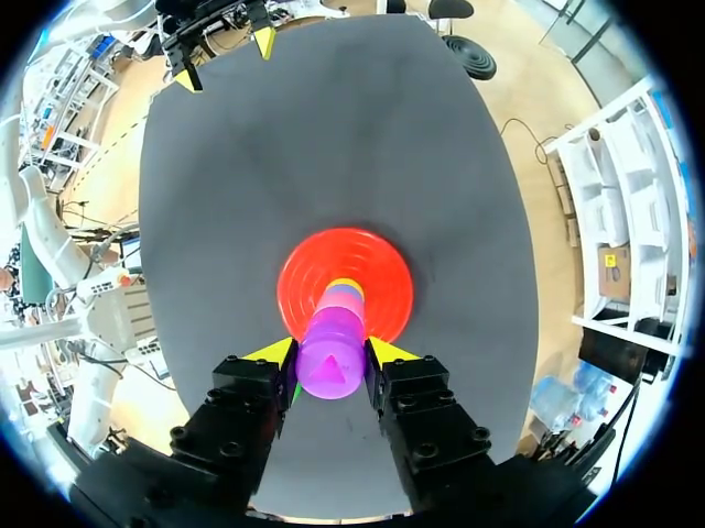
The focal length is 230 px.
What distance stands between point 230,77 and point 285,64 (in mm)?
117

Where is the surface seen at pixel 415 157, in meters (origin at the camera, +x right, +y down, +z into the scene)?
(0.105, -0.136, 0.287)

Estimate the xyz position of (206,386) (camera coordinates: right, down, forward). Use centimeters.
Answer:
(-23.7, 23.2, 32.0)

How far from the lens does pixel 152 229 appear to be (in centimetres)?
33.4

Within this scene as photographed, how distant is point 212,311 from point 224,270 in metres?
0.072

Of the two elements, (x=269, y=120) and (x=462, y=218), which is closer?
(x=462, y=218)

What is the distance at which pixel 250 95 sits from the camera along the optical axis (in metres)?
0.313

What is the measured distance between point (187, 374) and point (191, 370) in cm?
1.8

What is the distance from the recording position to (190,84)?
16.9 centimetres

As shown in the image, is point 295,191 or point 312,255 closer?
point 312,255

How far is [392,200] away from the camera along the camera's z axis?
0.956ft

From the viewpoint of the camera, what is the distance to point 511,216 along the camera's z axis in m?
0.271

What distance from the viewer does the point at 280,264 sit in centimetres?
30.6

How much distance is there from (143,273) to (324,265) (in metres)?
0.370

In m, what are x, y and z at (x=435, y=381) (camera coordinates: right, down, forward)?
(0.037, 0.048, 0.075)

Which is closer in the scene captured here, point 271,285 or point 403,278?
point 403,278

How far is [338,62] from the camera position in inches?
11.69

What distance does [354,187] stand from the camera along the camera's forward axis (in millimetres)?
297

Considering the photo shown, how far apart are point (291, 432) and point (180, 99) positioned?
2.285ft

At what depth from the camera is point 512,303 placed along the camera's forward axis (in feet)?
0.888

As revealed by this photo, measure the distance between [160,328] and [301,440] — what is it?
0.328 m
